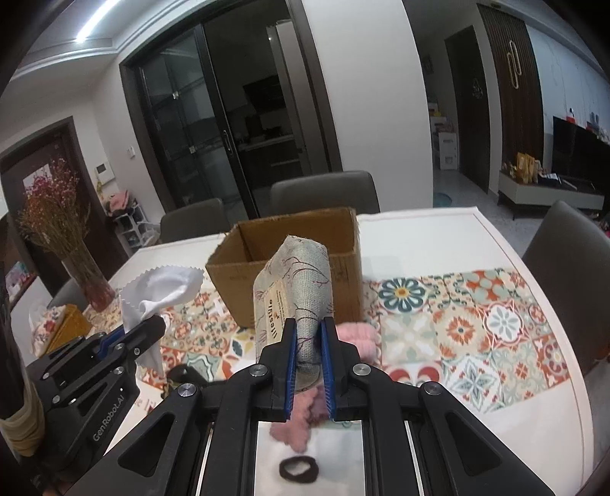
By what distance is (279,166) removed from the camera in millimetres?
3327

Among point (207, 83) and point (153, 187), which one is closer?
point (207, 83)

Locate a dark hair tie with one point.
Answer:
(299, 467)

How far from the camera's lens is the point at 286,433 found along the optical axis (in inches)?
9.60

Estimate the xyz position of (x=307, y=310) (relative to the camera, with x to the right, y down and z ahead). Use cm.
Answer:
(0.0, 2.5, 12.0)

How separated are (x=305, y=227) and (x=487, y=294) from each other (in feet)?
1.22

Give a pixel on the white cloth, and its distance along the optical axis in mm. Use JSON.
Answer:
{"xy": [164, 285], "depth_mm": 157}

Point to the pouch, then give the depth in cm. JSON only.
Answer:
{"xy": [301, 290], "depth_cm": 12.7}

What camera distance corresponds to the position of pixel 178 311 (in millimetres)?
509

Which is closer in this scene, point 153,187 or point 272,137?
point 153,187

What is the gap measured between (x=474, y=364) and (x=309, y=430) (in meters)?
0.25

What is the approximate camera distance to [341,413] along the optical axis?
0.209ft

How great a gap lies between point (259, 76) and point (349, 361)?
382.9cm

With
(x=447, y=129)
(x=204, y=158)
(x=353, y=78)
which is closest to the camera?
(x=353, y=78)

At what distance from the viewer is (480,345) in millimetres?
276

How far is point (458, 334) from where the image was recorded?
1.013 ft

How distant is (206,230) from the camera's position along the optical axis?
86.9cm

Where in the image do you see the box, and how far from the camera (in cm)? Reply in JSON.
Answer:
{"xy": [347, 280], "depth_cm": 30.7}

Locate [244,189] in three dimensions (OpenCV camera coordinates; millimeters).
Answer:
(-490, -555, 1680)

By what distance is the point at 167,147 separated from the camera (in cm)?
154.1

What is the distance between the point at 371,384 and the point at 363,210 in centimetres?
71.9
